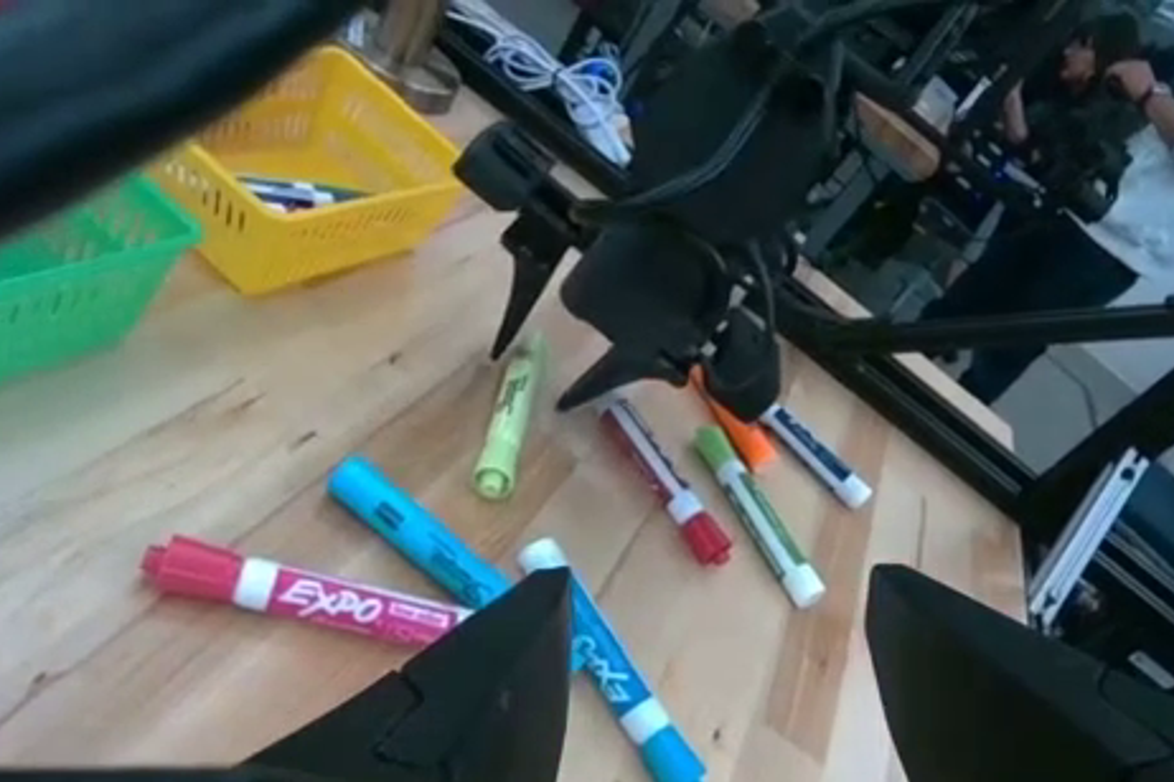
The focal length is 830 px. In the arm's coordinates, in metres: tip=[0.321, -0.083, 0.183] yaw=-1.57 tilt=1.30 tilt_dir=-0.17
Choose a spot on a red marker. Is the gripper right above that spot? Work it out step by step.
Red marker: at (306, 595)
Going straight down, the gripper lands: below the image
Offset right in the image ≈ -0.046 m
Offset up in the image ≈ 0.116 m
Image right, in the arm's axes = (cos(yaw), sin(yaw)) = (cos(-1.57), sin(-1.57)) = (0.001, -1.000)
Image up, in the arm's axes = (-sin(yaw), cos(yaw)) = (1.000, 0.001)
Move = offset right * image right + offset up * image up = -0.046 * (0.001, -1.000) + 0.116 * (1.000, 0.001) = (0.116, 0.046) m
Goal = tip + move = (0.321, -0.083) + (0.116, 0.046) = (0.437, -0.037) m
Length of the move = sqrt(0.116^2 + 0.046^2) = 0.125 m
Lined up (within 0.02 m)? 0.125 >= 0.02, so no
